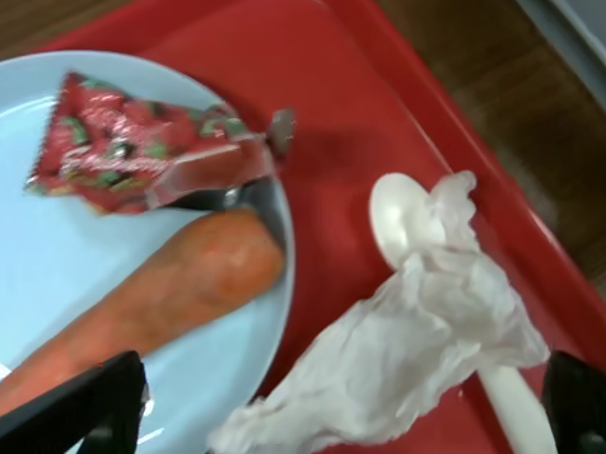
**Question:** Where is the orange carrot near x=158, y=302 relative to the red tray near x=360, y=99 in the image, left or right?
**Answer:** left

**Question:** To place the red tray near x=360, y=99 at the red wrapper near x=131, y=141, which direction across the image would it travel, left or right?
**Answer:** left

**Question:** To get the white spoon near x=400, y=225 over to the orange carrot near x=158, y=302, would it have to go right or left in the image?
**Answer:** left

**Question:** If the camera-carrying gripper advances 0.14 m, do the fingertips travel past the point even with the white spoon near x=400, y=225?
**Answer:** yes

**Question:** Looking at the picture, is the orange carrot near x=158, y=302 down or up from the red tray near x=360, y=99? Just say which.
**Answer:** down

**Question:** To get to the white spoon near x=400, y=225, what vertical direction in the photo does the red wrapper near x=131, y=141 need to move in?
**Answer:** down

